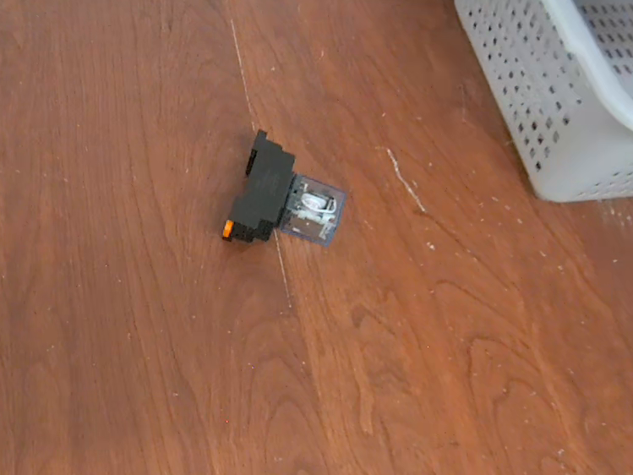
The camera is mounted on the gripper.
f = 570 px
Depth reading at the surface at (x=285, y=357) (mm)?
336
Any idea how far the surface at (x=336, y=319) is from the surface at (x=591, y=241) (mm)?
205
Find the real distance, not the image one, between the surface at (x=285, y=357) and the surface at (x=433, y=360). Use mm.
95
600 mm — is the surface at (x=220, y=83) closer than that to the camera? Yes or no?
yes
